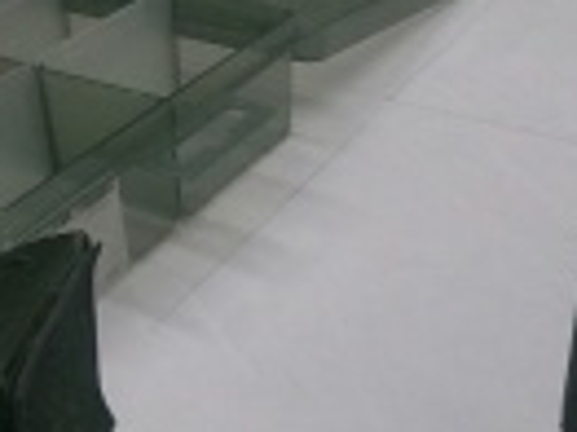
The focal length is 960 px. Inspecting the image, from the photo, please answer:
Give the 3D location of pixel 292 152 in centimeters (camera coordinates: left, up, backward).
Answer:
(-0.1, 2.0, -30.6)

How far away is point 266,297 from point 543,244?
0.078 m

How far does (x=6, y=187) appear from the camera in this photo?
271 mm

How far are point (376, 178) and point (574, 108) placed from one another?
8.0 centimetres

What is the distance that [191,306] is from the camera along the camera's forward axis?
244 millimetres

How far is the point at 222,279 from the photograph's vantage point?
0.253 m

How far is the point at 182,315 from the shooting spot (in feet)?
0.793

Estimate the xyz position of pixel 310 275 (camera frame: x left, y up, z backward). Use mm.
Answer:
(-6, -16, -253)

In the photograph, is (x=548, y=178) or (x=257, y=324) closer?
(x=257, y=324)

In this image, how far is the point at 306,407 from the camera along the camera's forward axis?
0.700 feet

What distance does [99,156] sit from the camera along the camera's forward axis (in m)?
0.227

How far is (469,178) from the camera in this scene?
0.954ft

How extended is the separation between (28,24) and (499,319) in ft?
0.627

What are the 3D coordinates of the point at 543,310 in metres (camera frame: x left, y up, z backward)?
(-0.063, -0.024, -0.240)

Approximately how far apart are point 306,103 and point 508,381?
0.143m

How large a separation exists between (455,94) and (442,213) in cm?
7.3

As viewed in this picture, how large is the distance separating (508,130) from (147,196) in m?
0.127

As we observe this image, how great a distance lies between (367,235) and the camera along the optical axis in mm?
268

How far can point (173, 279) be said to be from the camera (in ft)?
0.831
